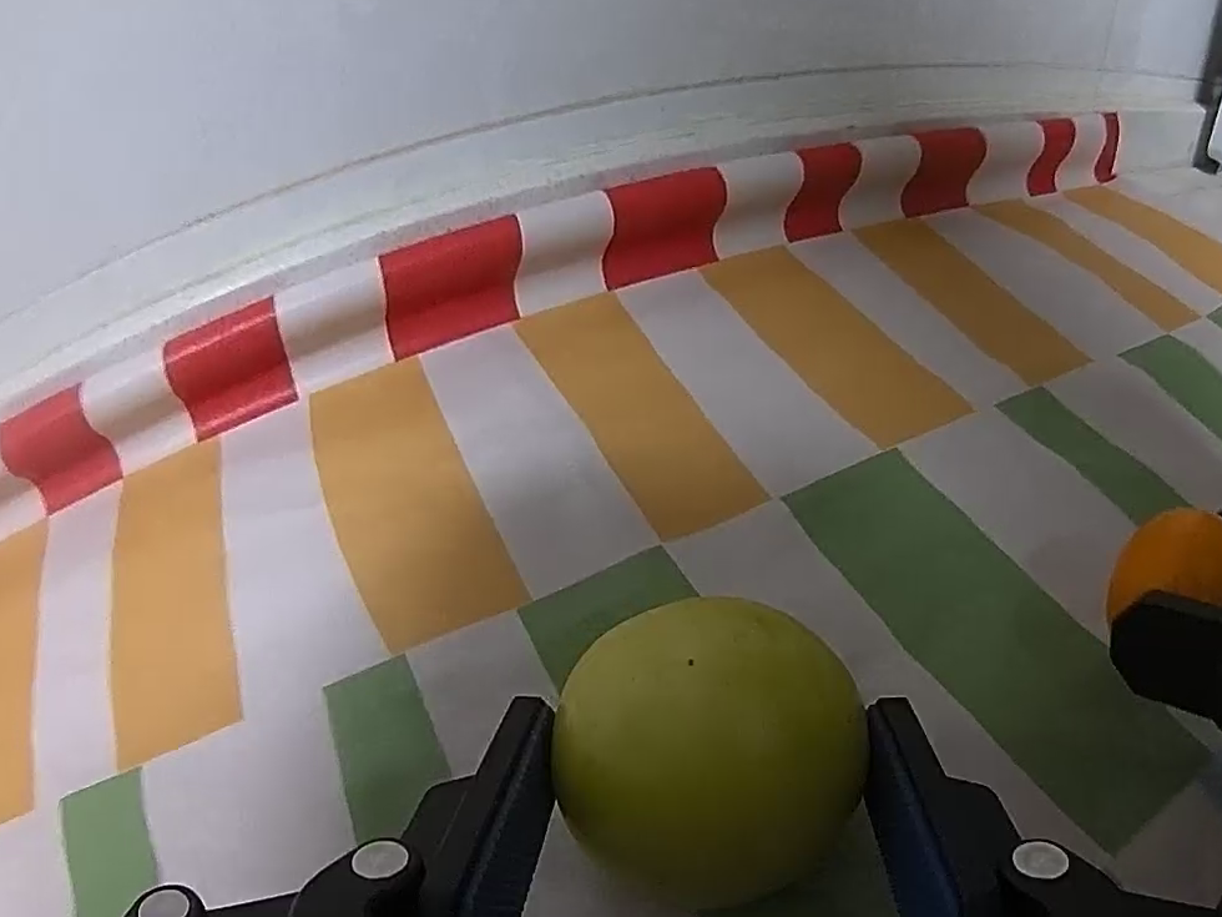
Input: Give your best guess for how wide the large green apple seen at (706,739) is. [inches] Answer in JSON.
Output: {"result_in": 1.8}
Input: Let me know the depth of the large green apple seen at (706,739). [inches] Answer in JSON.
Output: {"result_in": 3.9}
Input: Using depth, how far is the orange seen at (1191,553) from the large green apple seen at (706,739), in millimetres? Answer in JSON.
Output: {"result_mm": 92}
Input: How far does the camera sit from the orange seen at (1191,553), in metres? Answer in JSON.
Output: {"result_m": 0.118}
